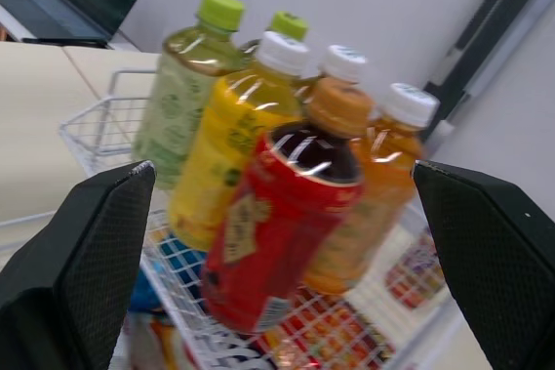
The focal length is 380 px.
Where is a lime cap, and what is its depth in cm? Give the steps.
Position in the image: (221, 11)
Opposite edges: (201, 3), (240, 18)
Apparent size = sqrt((240 - 201)**2 + (18 - 3)**2) = 42 px
Real size ~ 3.1 cm
Distance = focal length * real size / apparent size = 380 * 3.1 / 42 = 28.0 cm
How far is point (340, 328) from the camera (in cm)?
30.7
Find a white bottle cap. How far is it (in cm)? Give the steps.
Position in the image: (280, 53)
Opposite edges: (259, 43), (305, 64)
Apparent size = sqrt((305 - 259)**2 + (64 - 43)**2) = 51 px
Real size ~ 3.3 cm
Distance = focal length * real size / apparent size = 380 * 3.3 / 51 = 24.6 cm
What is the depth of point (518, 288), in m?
0.065
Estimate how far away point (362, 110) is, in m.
0.204
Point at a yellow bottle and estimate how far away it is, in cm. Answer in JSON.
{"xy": [252, 101], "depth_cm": 23.7}
